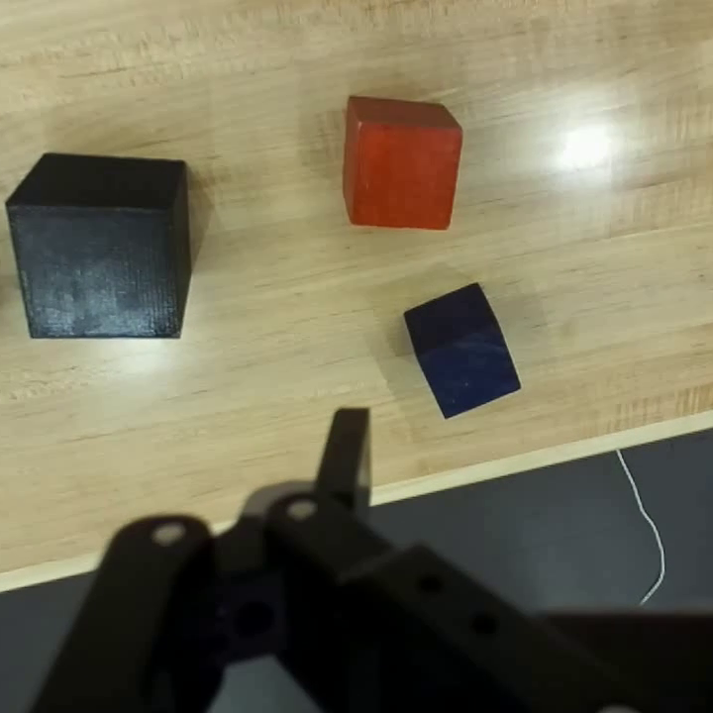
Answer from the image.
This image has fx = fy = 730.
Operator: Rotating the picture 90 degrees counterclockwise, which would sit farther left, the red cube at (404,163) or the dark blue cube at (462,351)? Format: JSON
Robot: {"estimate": "the red cube"}
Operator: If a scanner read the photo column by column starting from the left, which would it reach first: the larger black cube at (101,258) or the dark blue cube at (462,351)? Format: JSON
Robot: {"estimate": "the larger black cube"}
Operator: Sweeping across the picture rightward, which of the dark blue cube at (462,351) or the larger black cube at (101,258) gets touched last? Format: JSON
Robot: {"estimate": "the dark blue cube"}
